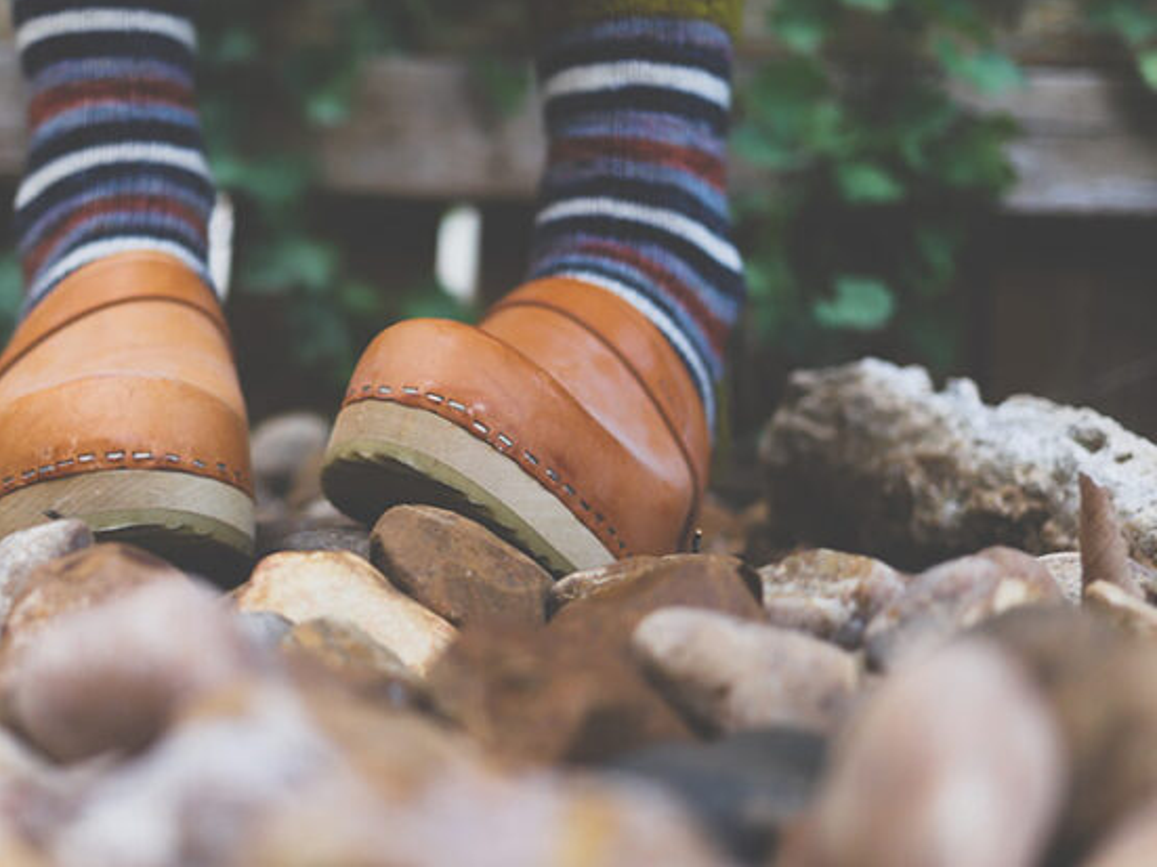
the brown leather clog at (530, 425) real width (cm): 9.9
